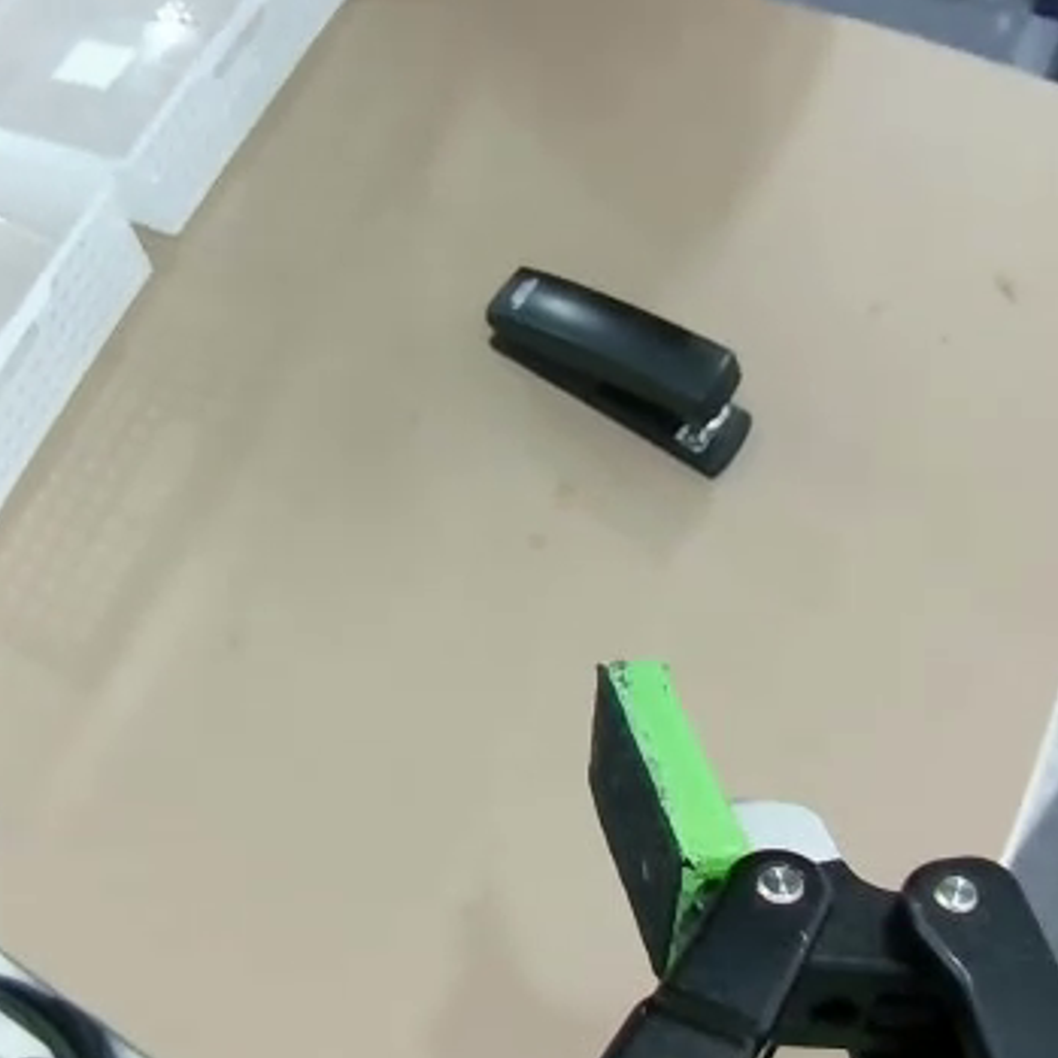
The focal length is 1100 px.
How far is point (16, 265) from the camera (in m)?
0.582
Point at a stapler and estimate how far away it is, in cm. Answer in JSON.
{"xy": [619, 374], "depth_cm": 42.8}
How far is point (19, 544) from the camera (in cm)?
50.8
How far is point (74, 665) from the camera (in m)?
0.474
